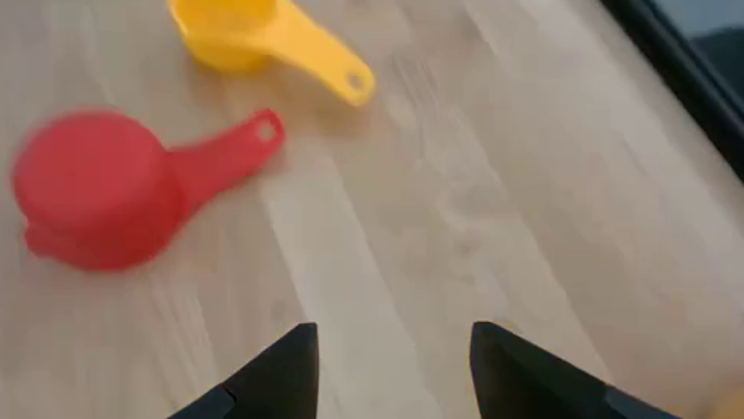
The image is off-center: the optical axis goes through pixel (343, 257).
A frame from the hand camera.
Could you estimate how far the handle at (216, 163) is from the gripper's fingertips in each direction? Please give signed x, y, z in cm, where the axes are x right, y down, z forward.
[-8.2, -7.1, 16.2]

Estimate the position of the yellow cup with respect to the gripper's fingertips: three numbers x, y, z in cm, camera axes x right, y down, z forward.
[-7.4, -16.3, 19.3]

